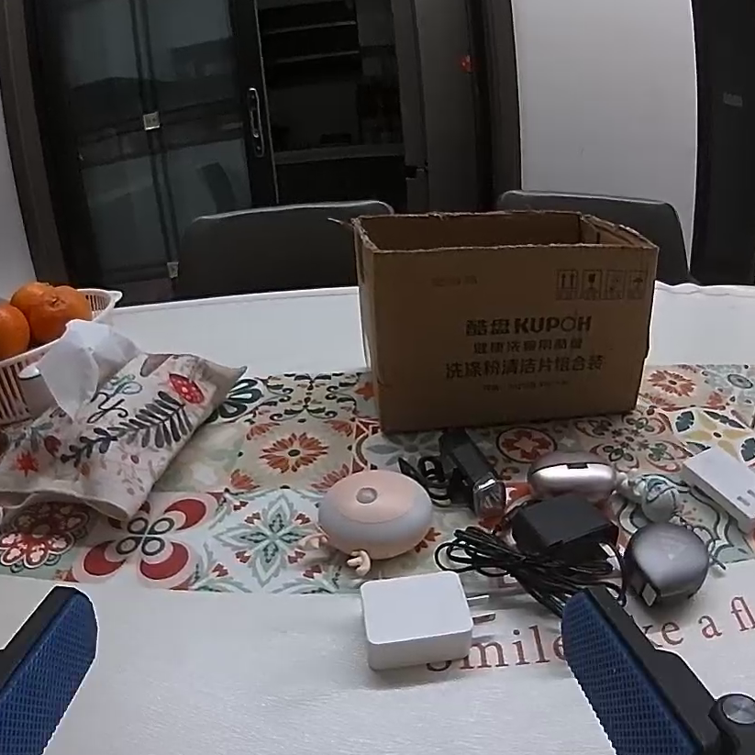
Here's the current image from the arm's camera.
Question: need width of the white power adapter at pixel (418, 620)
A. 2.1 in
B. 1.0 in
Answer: A.

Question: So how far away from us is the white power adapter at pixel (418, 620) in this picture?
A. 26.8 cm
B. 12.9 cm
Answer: A.

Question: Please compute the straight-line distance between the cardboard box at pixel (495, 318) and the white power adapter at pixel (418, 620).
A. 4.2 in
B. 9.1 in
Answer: B.

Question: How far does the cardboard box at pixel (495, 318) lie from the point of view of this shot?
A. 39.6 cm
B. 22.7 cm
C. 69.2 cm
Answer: A.

